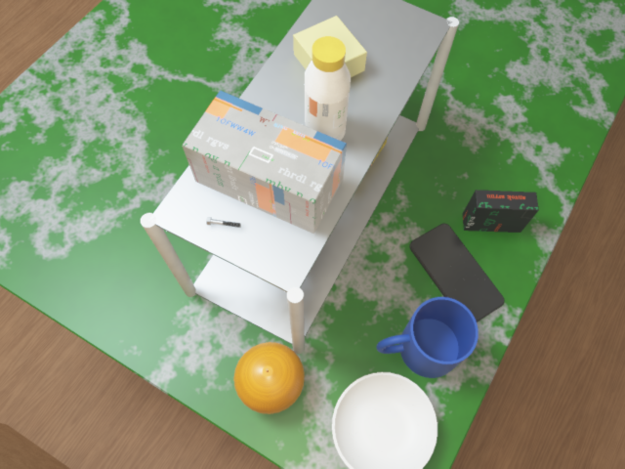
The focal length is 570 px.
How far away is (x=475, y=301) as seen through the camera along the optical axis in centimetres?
75.8

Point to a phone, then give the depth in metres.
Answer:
(456, 271), 0.776 metres

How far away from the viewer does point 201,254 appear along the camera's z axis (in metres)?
0.793

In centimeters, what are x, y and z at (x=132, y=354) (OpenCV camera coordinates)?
(-22.7, 15.1, 73.7)

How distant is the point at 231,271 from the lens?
77.8cm

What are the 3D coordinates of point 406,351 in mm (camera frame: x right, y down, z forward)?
(117, 145, 700)

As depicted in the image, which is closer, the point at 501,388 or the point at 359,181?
the point at 359,181

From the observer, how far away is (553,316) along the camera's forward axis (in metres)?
1.548

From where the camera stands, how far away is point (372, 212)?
81.5 centimetres

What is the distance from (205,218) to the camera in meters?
0.572

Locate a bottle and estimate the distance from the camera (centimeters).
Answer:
(327,88), 52.5 centimeters

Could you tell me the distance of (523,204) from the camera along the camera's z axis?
74.5cm

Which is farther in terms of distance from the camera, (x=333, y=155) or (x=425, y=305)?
(x=425, y=305)

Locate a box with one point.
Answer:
(499,211)

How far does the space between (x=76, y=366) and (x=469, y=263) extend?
1121 millimetres

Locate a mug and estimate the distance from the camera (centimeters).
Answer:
(436, 336), 74.3 centimeters

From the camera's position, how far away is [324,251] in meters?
0.790

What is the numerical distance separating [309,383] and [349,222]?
23.0 cm

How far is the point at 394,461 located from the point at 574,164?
1.711 feet

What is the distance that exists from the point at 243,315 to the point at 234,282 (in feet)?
0.153
